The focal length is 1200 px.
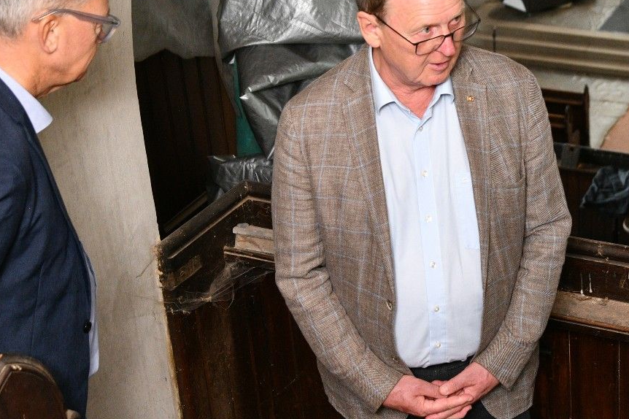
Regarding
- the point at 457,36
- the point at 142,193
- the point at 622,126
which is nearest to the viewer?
the point at 457,36

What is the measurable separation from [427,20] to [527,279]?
1.75ft

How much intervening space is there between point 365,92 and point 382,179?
15 cm

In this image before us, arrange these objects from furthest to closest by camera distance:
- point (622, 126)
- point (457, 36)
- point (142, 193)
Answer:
point (622, 126) > point (142, 193) > point (457, 36)

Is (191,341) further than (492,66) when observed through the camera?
Yes

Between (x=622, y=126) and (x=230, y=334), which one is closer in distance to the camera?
(x=230, y=334)

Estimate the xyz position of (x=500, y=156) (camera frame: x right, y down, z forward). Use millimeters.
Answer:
(323, -91, 2069)

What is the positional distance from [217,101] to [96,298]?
1.41 m

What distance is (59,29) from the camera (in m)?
1.86

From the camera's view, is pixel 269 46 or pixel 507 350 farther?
pixel 269 46

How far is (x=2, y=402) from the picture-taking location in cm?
164

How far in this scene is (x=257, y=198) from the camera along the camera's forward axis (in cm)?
278

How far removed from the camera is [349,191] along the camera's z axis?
82.0 inches

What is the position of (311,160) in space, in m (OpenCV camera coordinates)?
(0.00, -0.09, 2.08)

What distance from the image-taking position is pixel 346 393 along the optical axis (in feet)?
7.29

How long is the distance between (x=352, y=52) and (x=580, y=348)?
0.98 m

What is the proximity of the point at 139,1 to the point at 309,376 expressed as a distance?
1.03 m

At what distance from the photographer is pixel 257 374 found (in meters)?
2.93

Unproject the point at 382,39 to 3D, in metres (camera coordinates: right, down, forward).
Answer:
(0.11, -0.28, 1.98)

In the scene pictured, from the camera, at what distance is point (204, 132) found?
12.3 feet

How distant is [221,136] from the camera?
3809mm

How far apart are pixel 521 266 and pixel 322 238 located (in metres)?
0.36

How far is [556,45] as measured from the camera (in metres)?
11.9
